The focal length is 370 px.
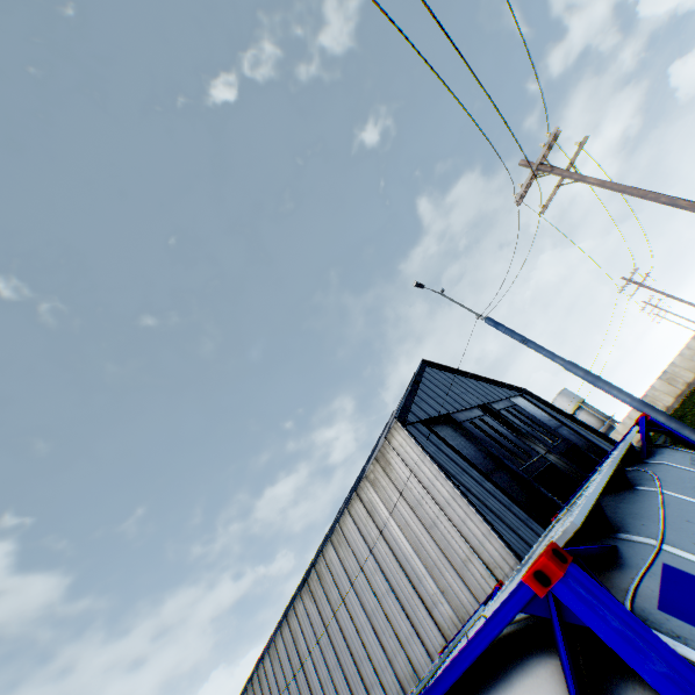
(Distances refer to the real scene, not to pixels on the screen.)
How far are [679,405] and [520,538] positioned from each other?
41703 millimetres

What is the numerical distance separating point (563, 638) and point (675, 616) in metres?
0.96

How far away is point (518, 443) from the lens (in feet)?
84.1

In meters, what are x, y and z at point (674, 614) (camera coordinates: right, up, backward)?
(2.14, -1.75, -2.41)

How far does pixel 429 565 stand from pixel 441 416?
30.3ft

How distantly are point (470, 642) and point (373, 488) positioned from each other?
20483 millimetres

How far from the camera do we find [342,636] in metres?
22.2

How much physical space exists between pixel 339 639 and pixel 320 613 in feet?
7.47

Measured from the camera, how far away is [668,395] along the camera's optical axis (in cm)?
4734

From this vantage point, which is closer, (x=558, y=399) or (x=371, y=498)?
(x=371, y=498)

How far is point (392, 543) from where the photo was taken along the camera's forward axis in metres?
20.2

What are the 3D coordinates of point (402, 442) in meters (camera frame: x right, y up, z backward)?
(3.08, -5.34, -20.52)

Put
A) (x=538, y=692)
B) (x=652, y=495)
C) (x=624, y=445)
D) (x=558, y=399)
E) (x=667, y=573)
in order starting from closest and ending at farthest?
(x=538, y=692)
(x=667, y=573)
(x=652, y=495)
(x=624, y=445)
(x=558, y=399)

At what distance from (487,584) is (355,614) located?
32.9 ft

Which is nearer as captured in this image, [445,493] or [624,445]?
[624,445]

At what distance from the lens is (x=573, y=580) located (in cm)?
207

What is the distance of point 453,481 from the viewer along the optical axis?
18.3m

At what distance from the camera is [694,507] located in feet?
13.5

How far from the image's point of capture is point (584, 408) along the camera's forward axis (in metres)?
58.7

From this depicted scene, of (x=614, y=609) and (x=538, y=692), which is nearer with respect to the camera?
(x=614, y=609)

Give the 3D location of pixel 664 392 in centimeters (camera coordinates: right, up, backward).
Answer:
(4053, -594, -4766)

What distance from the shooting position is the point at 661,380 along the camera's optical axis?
4783 cm

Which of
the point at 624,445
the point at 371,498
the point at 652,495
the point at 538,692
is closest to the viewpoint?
the point at 538,692
